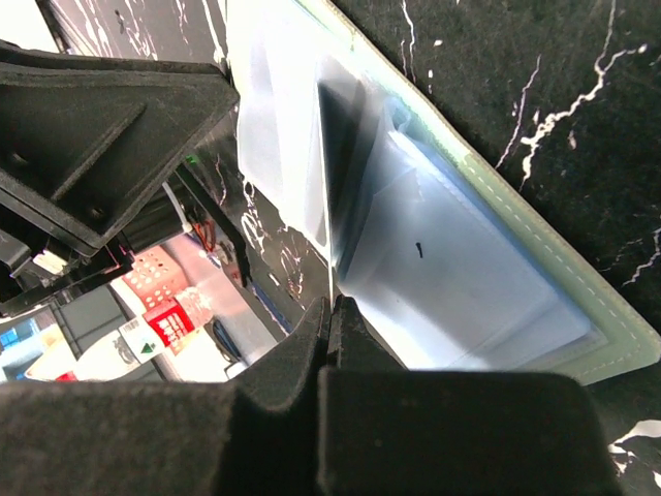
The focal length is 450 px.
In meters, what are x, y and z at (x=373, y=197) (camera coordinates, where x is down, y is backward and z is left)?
(-0.015, -0.136, -0.013)

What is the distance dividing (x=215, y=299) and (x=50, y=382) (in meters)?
0.593

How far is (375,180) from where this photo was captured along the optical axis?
132mm

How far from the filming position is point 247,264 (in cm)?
35.9

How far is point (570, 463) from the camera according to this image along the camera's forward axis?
0.028 metres

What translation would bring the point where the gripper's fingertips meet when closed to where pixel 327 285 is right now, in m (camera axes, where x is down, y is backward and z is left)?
(0.000, -0.079, 0.002)

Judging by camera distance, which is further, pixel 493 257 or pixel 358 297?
pixel 358 297

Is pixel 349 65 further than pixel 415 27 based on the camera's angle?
Yes

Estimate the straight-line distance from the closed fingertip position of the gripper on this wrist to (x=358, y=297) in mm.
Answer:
26

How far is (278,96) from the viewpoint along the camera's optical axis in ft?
0.530

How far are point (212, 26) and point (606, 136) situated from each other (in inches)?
6.54

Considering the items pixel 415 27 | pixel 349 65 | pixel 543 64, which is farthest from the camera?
pixel 349 65

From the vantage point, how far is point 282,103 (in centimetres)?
16.2

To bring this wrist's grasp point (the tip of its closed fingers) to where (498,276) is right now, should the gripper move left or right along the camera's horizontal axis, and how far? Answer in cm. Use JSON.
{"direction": "right", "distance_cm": 4.0}

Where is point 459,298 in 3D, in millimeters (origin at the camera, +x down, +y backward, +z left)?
(14, -123, -36)

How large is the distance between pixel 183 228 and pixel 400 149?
31.5 centimetres

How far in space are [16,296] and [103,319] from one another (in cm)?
233.0

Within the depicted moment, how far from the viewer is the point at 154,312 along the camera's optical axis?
68.6 cm

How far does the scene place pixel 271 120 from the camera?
17.4cm

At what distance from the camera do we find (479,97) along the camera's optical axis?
9.6 cm

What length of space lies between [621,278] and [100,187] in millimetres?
175

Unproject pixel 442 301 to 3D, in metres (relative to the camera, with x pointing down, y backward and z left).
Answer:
(0.016, -0.131, -0.033)

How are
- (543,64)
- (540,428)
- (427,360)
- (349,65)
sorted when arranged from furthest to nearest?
(427,360) → (349,65) → (543,64) → (540,428)

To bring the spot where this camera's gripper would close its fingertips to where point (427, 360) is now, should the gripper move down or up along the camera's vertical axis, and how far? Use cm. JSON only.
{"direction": "down", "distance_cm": 2.1}

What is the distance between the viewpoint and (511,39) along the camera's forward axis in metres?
0.083

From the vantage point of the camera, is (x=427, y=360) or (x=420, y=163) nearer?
(x=420, y=163)
